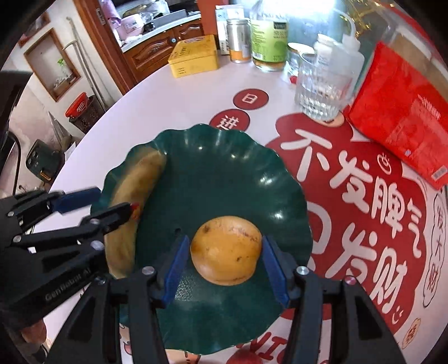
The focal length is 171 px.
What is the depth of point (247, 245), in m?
0.11
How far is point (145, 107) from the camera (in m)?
0.28
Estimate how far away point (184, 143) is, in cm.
19.2
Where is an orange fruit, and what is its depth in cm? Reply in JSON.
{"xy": [227, 249], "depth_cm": 10.4}
